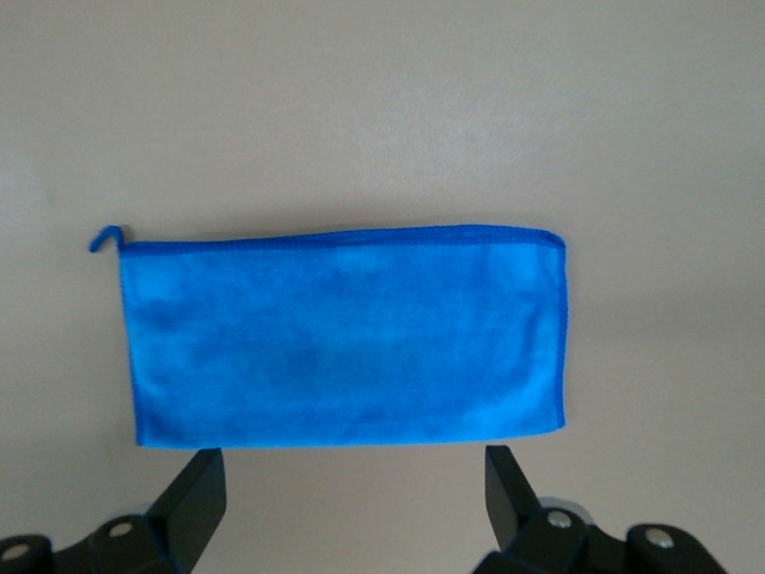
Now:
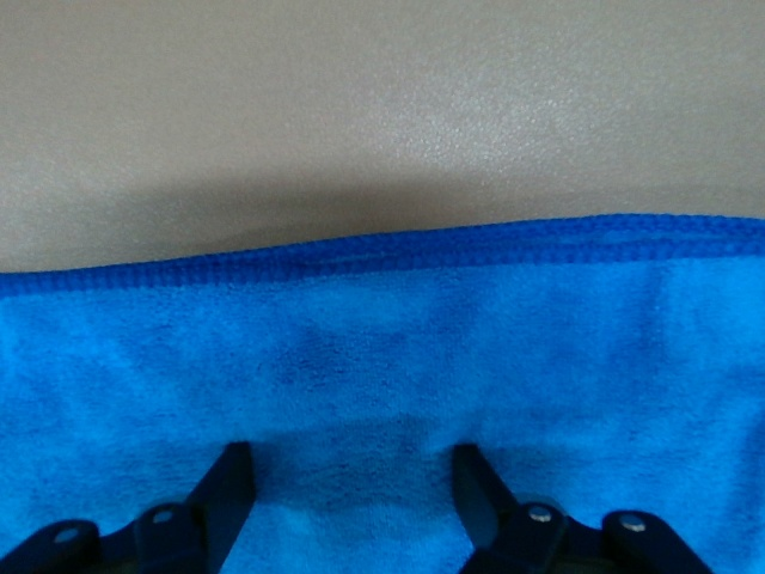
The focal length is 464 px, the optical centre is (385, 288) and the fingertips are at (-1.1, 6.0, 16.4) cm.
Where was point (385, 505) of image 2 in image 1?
[369, 356]
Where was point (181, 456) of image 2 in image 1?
[268, 331]
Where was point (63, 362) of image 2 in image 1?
[218, 284]
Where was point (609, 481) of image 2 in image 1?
[470, 344]
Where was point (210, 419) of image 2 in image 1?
[285, 313]
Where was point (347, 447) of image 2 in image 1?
[350, 327]
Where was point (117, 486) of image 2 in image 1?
[237, 346]
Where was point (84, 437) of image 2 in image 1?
[223, 321]
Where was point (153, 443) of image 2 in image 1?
[256, 324]
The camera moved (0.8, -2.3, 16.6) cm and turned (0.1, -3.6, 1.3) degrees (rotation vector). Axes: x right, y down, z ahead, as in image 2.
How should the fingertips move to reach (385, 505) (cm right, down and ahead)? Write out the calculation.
Match in image 1: (369, 356)
Lens distortion: small
With the camera's turn undone = (369, 356) rotated by (-0.1, 3.6, -1.3) degrees = (400, 357)
Shift in y = 357 - 505 = -148 px
Pixels from centre = 357 - 288 = 69 px
Depth = (focal length · move down - pixels from centre · move ahead) / shift = (464 · (-2.3) - 69 · 16.6) / (-148) = (-1067.2 - 1145.4) / (-148) = -2212.6 / (-148) = 14.9 cm
Right of the camera = (x - centre x) · depth / focal length = (385 - 385) · 14.9 / 464 = 0.0 cm
Down from the camera = (y - centre y) · depth / focal length = (505 - 288) · 14.9 / 464 = 7.0 cm
From the fingertips = (right, down, depth) - fingertips = (0.0, 7.0, 14.9) - (-1.1, 6.0, 16.4) = (1.1, 1.0, -1.5) cm
Between the fingers? yes
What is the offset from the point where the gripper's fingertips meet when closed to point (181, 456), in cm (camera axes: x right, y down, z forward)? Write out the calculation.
Match in image 1: (268, 331)
Lens distortion: small
With the camera's turn undone = (268, 331) rotated by (-0.1, 3.6, -1.3) degrees = (300, 334)
Shift in y = 334 - 456 = -122 px
Pixels from centre = 334 - 288 = 46 px
Depth = (focal length · move down - pixels from centre · move ahead) / shift = (464 · (-2.3) - 46 · 16.6) / (-122) = (-1067.2 - 763.6) / (-122) = -1830.8 / (-122) = 15.0 cm
Right of the camera = (x - centre x) · depth / focal length = (181 - 385) · 15.0 / 464 = -6.6 cm
Down from the camera = (y - centre y) · depth / focal length = (456 - 288) · 15.0 / 464 = 5.4 cm
From the fingertips = (right, down, depth) - fingertips = (-6.6, 5.4, 15.0) - (-1.1, 6.0, 16.4) = (-5.5, -0.6, -1.4) cm
Between the fingers? no
